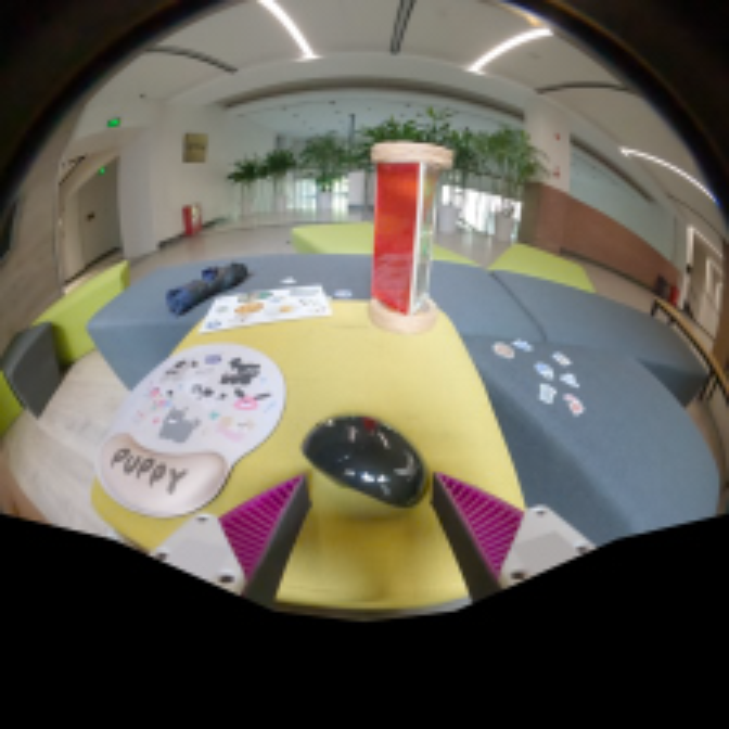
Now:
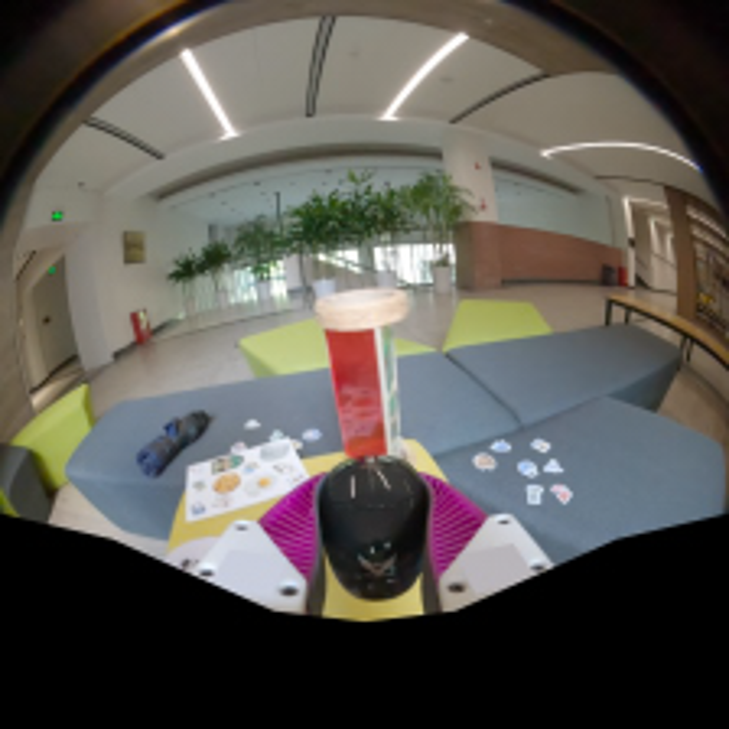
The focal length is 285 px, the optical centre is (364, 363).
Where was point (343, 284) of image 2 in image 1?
hidden
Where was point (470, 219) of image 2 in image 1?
[541, 181]
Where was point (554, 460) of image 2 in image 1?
[572, 375]
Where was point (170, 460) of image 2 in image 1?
[200, 301]
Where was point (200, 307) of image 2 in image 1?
[256, 208]
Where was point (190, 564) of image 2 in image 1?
[183, 365]
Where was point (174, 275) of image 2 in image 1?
[233, 176]
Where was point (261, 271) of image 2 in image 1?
[324, 183]
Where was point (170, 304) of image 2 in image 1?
[226, 203]
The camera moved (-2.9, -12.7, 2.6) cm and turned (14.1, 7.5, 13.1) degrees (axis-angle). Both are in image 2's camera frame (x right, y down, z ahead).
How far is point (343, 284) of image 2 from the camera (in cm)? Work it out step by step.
In image 1: hidden, so can't triangulate
Depth by eye: about 462.4 cm
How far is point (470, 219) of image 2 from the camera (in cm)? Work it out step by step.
In image 1: (541, 181)
Lens distortion: too large to triangulate
Depth by eye: about 395.3 cm
